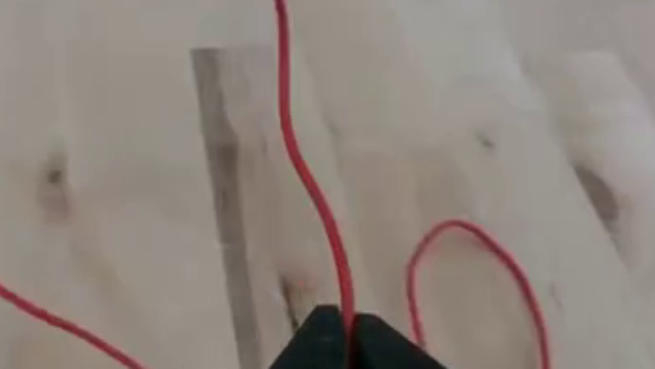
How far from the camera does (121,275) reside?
180 mm

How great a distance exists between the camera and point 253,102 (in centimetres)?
22.7

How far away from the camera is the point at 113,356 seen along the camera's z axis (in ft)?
0.54

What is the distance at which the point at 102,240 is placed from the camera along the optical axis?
186mm

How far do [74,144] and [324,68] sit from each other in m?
0.10

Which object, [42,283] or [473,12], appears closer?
[42,283]

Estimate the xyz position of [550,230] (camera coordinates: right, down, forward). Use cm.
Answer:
(7.6, 1.6, 21.2)

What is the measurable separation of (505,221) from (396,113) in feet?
0.19

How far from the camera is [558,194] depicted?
0.727 feet

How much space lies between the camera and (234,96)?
0.746ft

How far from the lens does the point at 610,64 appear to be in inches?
10.51

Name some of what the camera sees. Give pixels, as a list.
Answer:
- loose red strand [307,172]
- red cord [347,285]

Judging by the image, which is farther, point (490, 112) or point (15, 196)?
point (490, 112)

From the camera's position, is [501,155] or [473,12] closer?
[501,155]

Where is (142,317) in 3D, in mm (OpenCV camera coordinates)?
(-55, 39, 174)

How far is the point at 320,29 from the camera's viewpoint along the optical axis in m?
0.26

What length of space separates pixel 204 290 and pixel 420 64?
0.423ft

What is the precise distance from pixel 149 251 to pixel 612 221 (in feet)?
0.52
